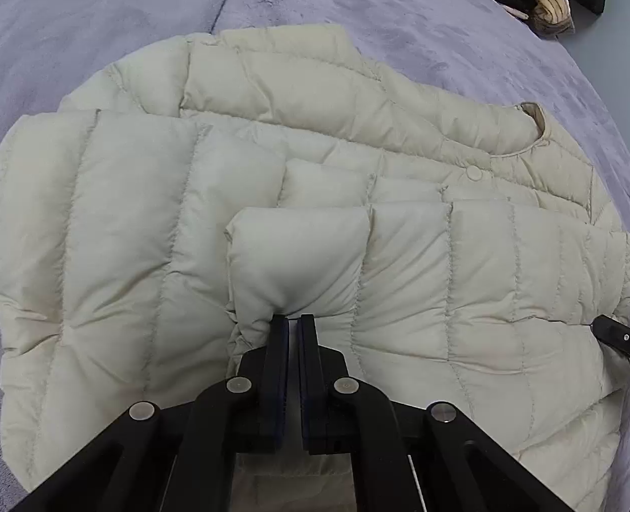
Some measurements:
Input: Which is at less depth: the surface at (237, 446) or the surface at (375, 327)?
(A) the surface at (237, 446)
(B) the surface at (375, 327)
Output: A
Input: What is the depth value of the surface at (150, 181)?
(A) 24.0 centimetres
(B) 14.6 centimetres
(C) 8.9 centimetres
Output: C
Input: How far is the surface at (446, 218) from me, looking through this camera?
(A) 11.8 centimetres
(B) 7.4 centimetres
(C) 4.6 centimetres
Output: A
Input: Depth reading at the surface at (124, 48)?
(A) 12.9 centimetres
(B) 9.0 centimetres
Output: A
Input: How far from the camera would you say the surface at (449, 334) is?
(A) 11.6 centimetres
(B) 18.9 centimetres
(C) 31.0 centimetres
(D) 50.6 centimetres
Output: A
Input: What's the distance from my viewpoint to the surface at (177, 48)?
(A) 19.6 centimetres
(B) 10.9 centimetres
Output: B
